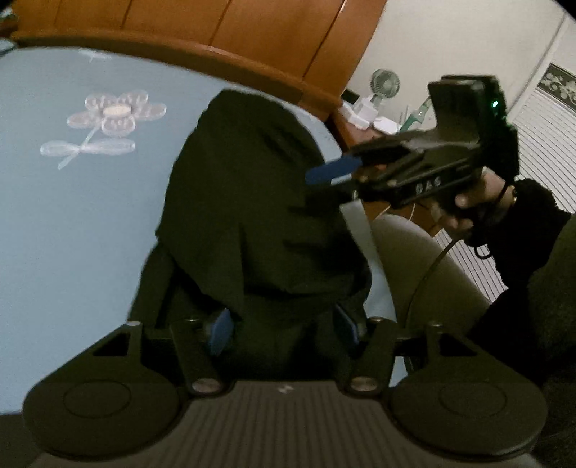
Estimate the real-world distance between the surface at x=228, y=106 and the surface at x=282, y=159. Answer: 13.9 centimeters
Less than 20 centimeters between the lens and the surface at x=95, y=52? Answer: no
Which has the larger distance to the camera, the surface at x=403, y=67 or the surface at x=107, y=304? Answer: the surface at x=403, y=67
Determine whether the surface at x=282, y=159 or the surface at x=369, y=234 is closer to the camera. Answer: the surface at x=282, y=159
Is the surface at x=228, y=106 nearer the camera than the surface at x=146, y=66, or is it the reverse? Answer: the surface at x=228, y=106
What's the as-the-crow-flies distance from the surface at x=403, y=67 to the surface at x=107, y=304? Answer: 102.7 centimeters
